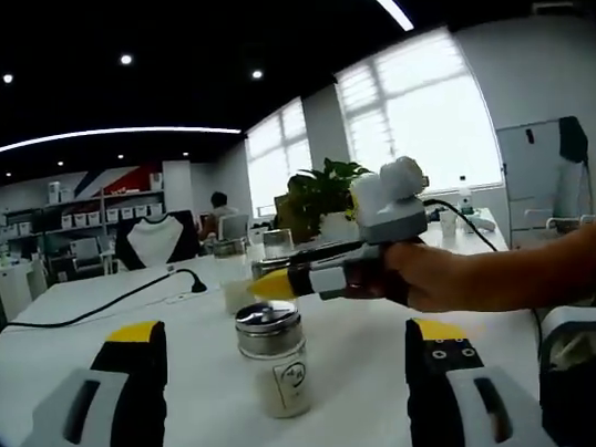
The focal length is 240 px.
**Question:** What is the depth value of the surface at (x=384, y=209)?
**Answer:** roughly 18.9 cm

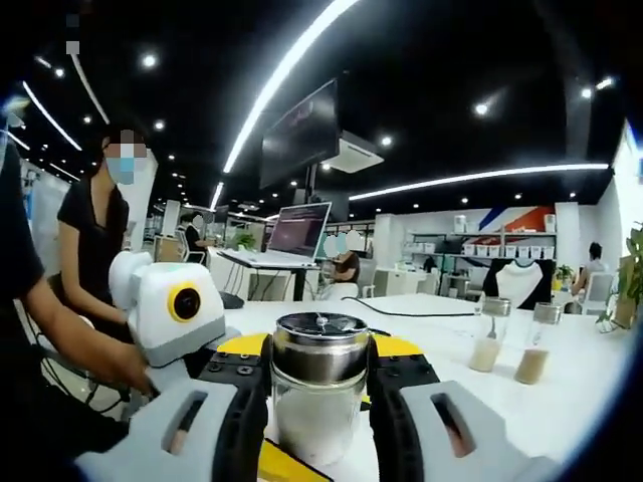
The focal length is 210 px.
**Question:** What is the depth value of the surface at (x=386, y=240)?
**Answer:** roughly 533.5 cm

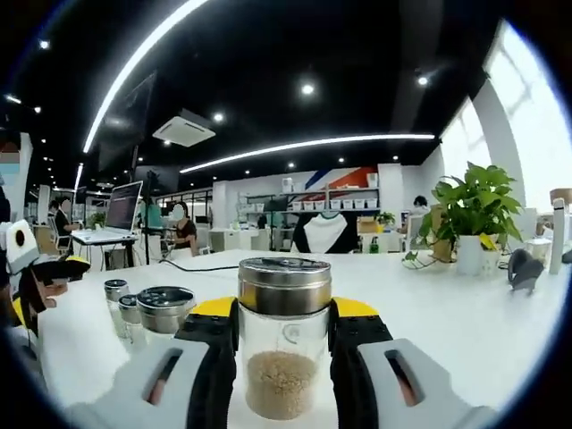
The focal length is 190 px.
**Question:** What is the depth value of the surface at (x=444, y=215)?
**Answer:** roughly 48.5 cm

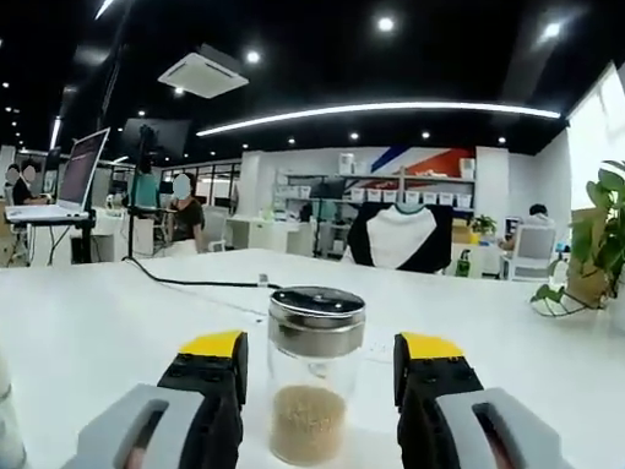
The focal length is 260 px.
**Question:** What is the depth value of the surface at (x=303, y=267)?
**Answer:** roughly 81.0 cm

